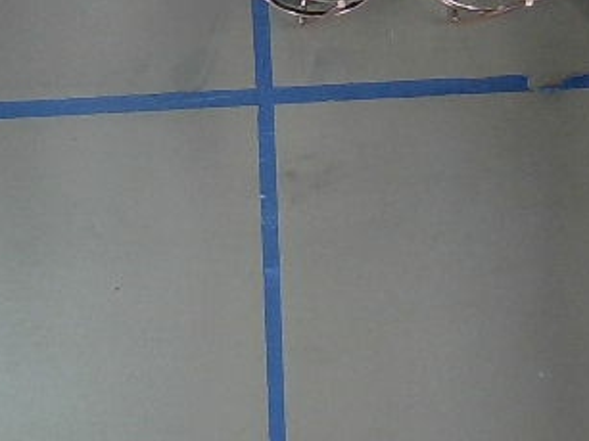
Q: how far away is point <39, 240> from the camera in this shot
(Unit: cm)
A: 51
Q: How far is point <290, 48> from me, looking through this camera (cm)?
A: 52
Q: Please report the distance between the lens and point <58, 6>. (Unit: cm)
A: 50
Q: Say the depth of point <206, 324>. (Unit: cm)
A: 53
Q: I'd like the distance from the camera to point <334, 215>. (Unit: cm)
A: 53
